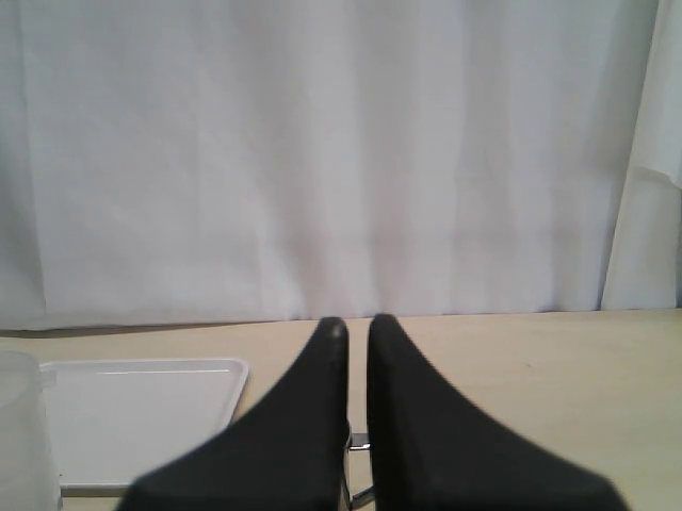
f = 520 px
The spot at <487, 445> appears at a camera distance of 0.065 meters.
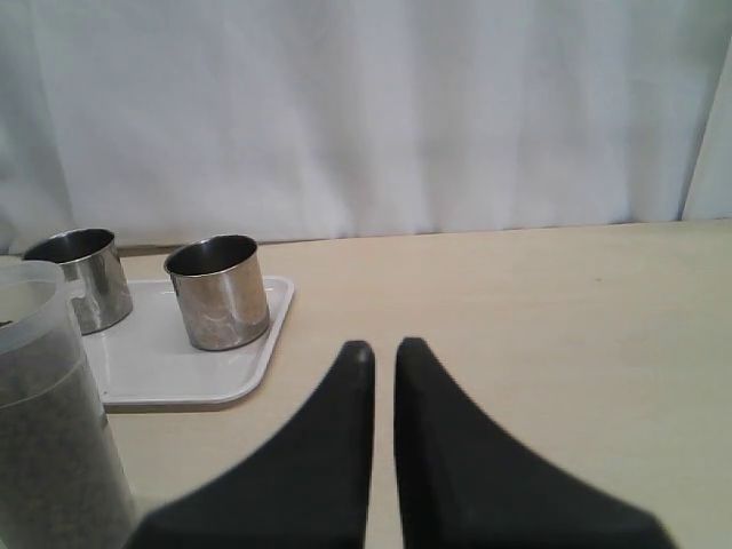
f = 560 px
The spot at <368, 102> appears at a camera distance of 0.648 meters.
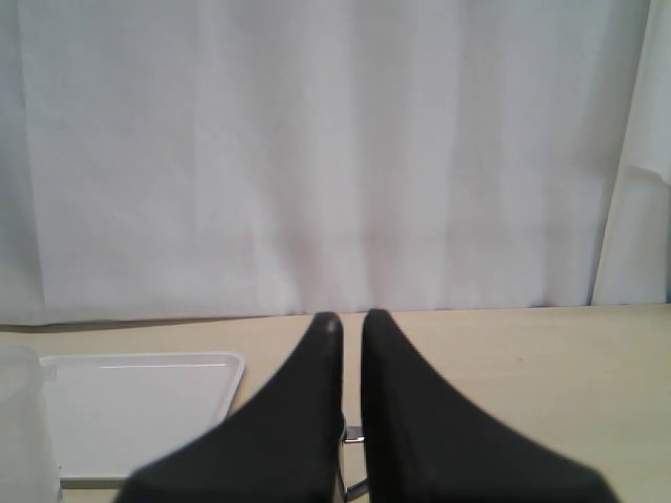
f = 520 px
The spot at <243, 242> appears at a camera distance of 0.677 meters.
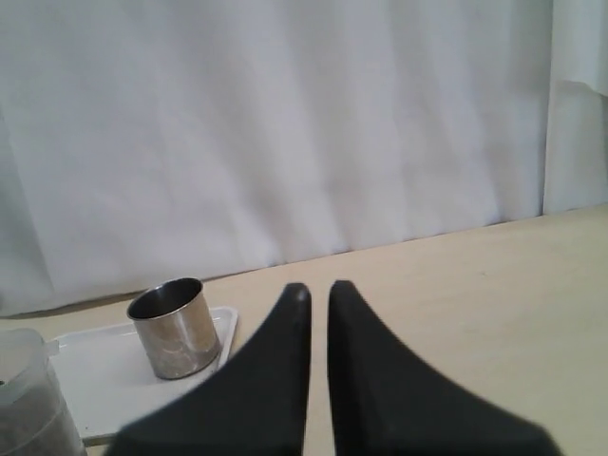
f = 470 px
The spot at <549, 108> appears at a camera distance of 0.684 meters.
